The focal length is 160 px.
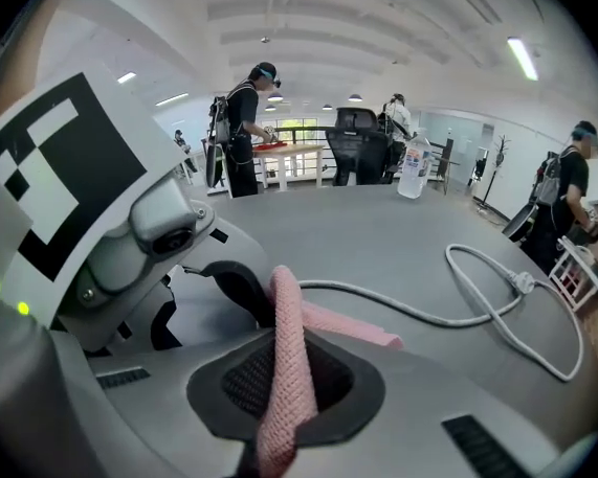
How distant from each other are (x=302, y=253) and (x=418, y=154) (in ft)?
1.389

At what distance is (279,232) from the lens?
27.7cm

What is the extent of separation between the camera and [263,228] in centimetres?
29.1

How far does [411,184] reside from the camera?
400 millimetres

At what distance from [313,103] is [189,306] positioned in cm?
508.7

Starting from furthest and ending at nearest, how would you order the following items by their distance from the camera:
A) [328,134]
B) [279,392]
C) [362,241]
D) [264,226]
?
[328,134], [264,226], [362,241], [279,392]

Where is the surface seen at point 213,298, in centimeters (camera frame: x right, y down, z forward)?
(-10.3, 7.1, 16.7)

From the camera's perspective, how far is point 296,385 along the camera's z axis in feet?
0.194

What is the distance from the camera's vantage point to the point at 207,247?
9.0 cm

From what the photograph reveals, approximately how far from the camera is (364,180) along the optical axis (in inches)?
51.53

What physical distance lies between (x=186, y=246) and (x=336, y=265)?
0.180 metres

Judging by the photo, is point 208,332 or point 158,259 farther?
point 208,332

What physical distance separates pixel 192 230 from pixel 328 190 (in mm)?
432

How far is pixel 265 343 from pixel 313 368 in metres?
0.030

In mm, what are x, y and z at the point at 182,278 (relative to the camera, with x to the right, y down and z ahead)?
(-166, 56, 189)

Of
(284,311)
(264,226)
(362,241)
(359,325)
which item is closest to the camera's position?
(284,311)

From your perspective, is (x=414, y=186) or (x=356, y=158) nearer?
(x=414, y=186)

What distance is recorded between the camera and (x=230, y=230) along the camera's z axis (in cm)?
10.4

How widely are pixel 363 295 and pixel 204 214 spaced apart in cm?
17.5

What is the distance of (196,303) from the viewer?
159 millimetres

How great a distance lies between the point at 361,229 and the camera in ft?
0.928

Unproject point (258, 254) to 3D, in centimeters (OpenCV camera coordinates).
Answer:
(-3.1, 1.2, 11.6)

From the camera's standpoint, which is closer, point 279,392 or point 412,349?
point 279,392
